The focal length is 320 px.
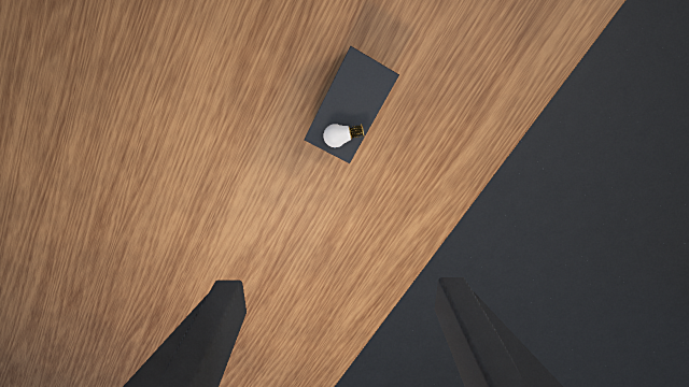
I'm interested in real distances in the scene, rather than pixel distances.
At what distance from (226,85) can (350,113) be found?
15.8 cm

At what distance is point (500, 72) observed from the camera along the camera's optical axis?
1.229ft

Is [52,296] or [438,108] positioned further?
[52,296]

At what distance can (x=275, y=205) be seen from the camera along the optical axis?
430 millimetres

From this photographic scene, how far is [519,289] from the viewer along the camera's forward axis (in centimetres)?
159.3

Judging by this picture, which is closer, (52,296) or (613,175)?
(52,296)

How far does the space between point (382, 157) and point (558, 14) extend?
0.248 meters

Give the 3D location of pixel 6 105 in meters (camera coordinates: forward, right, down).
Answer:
(0.379, -0.400, -0.104)

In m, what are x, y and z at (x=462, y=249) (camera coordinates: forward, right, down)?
(1.506, 0.556, 0.267)

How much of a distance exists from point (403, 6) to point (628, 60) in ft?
4.513

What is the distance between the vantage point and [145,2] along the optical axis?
0.343 m

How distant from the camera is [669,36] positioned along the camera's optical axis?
46.91 inches

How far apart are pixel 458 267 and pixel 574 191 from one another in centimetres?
60.6

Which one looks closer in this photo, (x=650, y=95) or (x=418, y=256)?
(x=418, y=256)

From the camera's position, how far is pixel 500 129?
39.8cm

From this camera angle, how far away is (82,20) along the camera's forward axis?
34.9 cm

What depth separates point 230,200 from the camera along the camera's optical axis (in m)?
0.426
